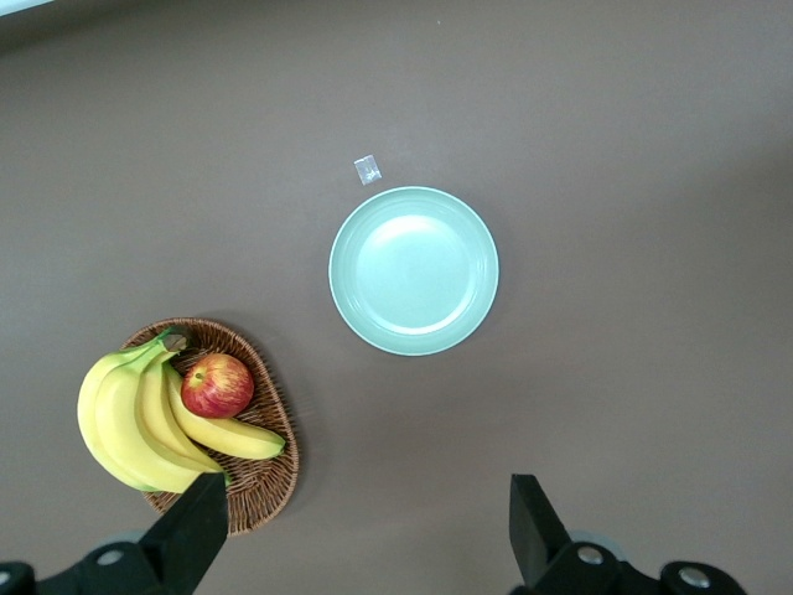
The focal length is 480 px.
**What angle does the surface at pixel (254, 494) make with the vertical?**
Roughly 67 degrees

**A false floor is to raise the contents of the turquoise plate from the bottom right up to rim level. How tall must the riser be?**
Roughly 2.1 centimetres

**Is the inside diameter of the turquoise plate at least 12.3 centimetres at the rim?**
Yes

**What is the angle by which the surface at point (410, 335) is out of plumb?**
Roughly 61 degrees

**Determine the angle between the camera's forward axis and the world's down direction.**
Roughly 6 degrees

